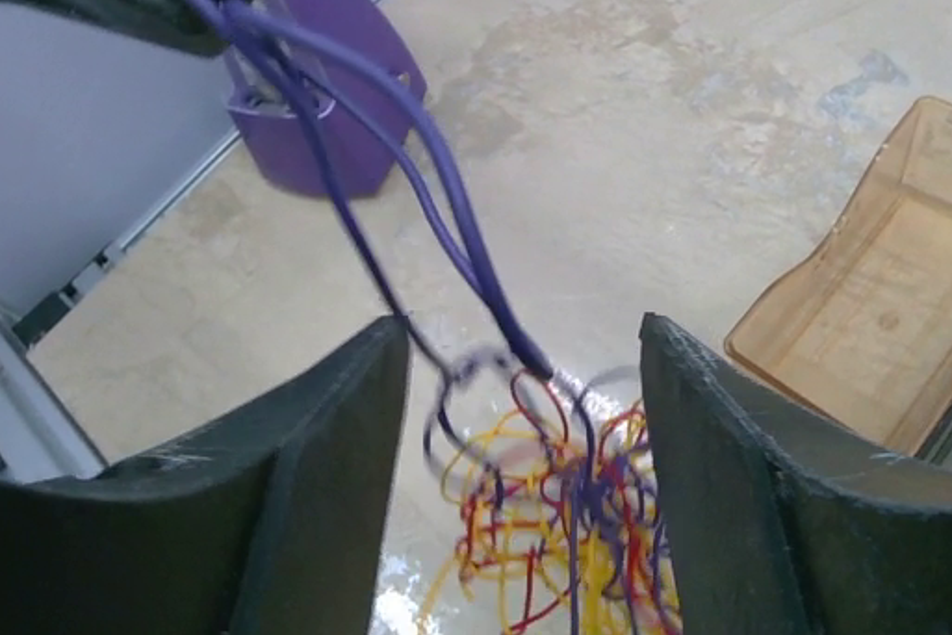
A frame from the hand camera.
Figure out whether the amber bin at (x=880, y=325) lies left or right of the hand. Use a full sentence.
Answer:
The amber bin at (x=880, y=325) lies to the gripper's right.
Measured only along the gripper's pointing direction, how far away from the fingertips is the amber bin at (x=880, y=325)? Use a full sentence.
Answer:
The approach depth from the fingertips to the amber bin at (x=880, y=325) is about 115 millimetres.
